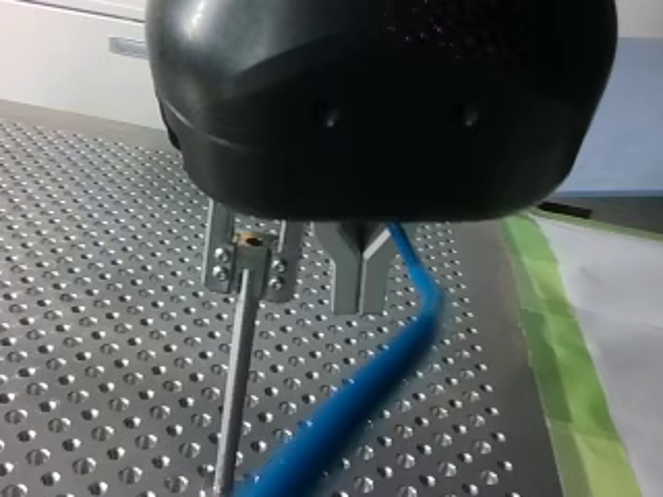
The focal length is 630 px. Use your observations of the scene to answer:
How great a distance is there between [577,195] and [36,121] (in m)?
0.559

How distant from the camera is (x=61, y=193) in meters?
0.492

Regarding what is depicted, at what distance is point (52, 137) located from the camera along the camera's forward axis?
23.43 inches

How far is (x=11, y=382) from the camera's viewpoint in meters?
0.299

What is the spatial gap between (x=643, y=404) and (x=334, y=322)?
0.631ft

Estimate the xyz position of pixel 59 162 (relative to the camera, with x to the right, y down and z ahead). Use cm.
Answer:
(-23.8, -7.5, 54.7)

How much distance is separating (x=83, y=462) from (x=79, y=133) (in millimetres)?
433

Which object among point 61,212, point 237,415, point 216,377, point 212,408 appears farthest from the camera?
point 61,212

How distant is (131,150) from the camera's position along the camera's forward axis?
1.985 ft

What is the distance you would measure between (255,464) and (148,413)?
0.059 metres

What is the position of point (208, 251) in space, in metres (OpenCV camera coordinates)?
(-0.041, 0.001, 0.209)

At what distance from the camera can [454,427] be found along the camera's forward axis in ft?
1.085

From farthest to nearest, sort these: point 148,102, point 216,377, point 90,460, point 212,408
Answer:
point 148,102 > point 216,377 > point 212,408 > point 90,460

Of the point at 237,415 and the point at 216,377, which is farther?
the point at 216,377

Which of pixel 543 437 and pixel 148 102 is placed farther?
pixel 148 102

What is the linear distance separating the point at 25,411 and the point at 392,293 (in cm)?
24.9

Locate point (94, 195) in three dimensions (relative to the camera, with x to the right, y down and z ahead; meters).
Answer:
(-0.190, -0.042, 0.500)

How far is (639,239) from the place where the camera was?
647mm

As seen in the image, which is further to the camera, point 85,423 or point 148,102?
point 148,102

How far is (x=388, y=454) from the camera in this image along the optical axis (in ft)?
0.988

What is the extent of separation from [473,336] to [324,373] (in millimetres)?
115

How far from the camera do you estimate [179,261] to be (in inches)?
16.92

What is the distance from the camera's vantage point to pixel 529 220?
24.52 inches
